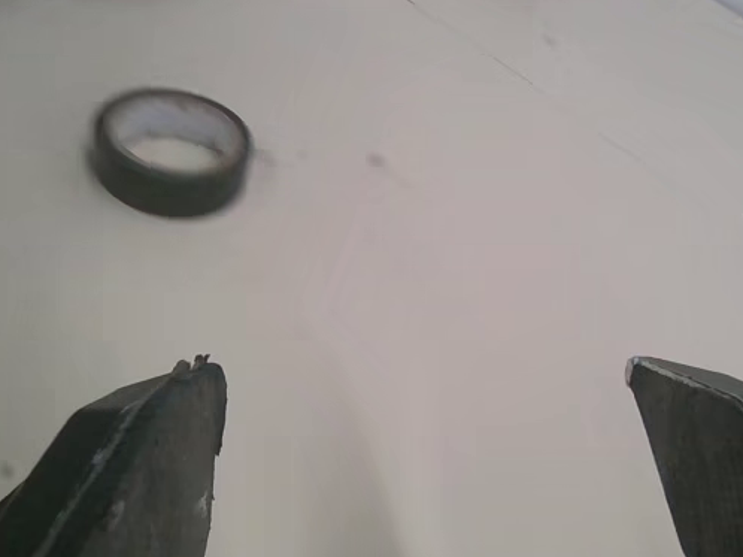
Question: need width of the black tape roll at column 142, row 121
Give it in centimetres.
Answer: About 4.8 centimetres across.

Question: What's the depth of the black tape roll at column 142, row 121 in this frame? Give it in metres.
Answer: About 0.201 metres from the camera.

